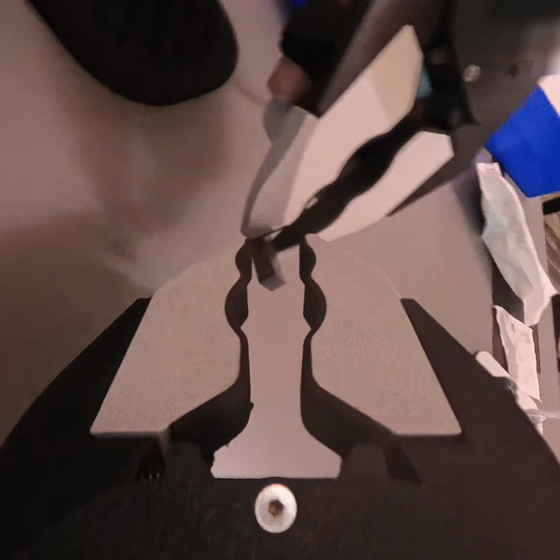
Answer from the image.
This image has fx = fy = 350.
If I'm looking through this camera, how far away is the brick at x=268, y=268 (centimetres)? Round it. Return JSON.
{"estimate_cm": 14}
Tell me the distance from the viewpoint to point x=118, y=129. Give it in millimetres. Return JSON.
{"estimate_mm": 205}
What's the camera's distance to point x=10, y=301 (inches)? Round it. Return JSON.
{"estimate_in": 6}
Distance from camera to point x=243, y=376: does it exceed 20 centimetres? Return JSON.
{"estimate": false}
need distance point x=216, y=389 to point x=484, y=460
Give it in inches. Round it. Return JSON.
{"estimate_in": 2}
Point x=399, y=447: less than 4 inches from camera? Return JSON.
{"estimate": true}
